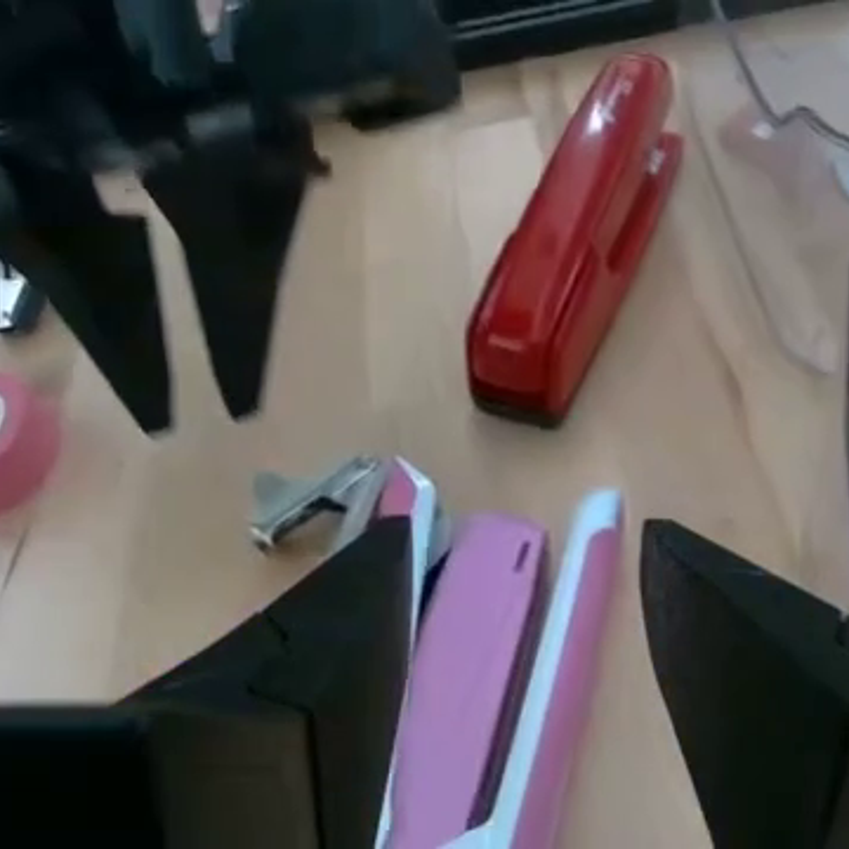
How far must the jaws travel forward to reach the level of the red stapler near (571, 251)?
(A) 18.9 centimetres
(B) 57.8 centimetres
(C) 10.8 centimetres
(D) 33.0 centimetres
A
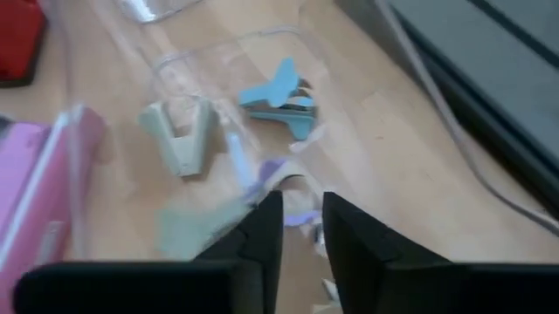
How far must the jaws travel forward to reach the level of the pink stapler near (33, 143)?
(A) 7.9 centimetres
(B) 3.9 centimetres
A
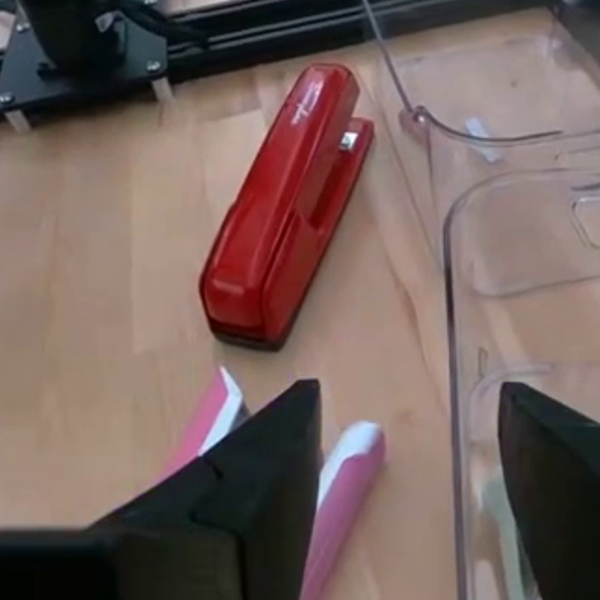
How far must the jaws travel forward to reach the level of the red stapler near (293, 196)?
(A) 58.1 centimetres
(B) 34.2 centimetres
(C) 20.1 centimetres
C
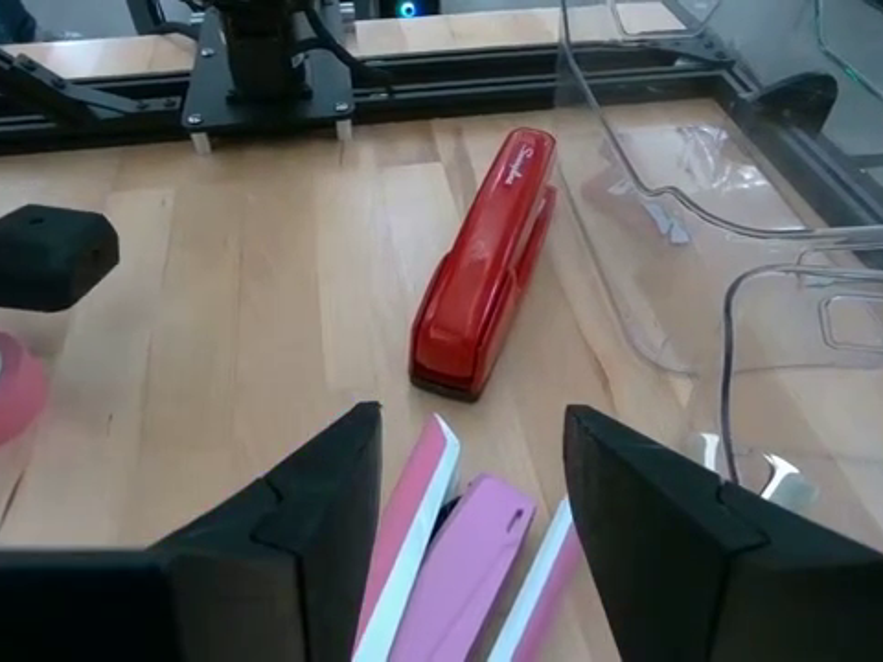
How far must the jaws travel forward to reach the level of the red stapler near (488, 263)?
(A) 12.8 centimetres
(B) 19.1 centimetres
B
